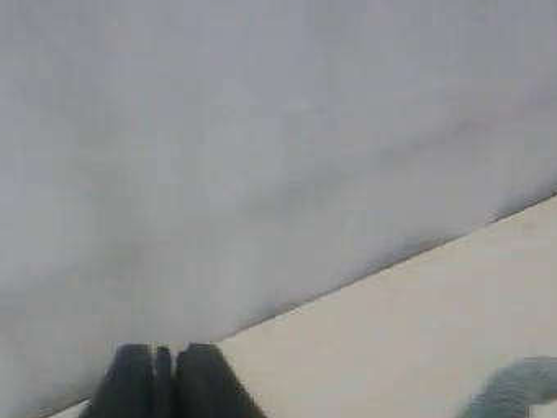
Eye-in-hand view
**Depth reading at the point at (x=500, y=189)?
A) 0.511 meters
B) 0.820 meters**
B

**How far into the scene is the point at (x=321, y=308), counting from the camera?
A) 1.278 meters
B) 0.750 meters**
B

**Range to the point at (x=117, y=392)?
A) 0.192 meters
B) 0.097 meters**
B

**Can you estimate how far the point at (x=500, y=189) is from the point at (x=321, y=308)?
A) 0.422 meters
B) 0.218 meters
C) 0.058 meters
D) 0.112 meters**
B

